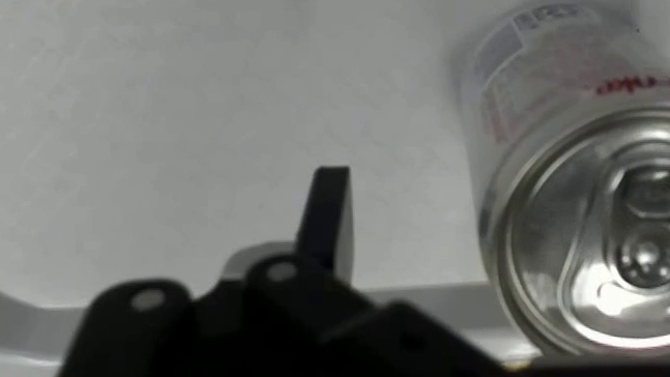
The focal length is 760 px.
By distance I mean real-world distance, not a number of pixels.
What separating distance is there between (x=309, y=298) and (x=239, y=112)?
0.138 m

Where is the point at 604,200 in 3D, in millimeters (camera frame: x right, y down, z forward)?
(46, 2, 126)

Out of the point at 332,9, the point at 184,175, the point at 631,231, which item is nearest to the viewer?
the point at 631,231

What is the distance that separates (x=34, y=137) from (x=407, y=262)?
0.408 ft

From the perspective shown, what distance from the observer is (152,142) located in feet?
0.801

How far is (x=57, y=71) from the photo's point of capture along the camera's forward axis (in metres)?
0.239

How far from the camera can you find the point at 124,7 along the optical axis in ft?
0.750

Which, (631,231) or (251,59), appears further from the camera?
(251,59)

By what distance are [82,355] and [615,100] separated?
8.8 cm

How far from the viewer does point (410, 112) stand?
0.231 m

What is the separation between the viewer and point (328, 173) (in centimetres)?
15.2

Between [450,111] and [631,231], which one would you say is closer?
[631,231]

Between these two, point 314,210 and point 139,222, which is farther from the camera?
point 139,222

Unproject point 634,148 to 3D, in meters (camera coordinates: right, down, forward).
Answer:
(0.050, -0.007, 0.123)

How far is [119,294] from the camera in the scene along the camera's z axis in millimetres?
113

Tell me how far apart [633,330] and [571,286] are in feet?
0.047

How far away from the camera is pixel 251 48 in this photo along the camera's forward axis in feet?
0.751

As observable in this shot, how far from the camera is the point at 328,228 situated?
132mm

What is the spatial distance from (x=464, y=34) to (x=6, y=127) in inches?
5.73

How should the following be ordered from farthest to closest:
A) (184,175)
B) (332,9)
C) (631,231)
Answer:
1. (184,175)
2. (332,9)
3. (631,231)

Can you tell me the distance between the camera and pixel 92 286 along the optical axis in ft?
0.873

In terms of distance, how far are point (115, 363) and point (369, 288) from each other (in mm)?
161

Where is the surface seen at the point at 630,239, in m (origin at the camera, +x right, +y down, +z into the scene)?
(0.051, 0.009, 0.128)
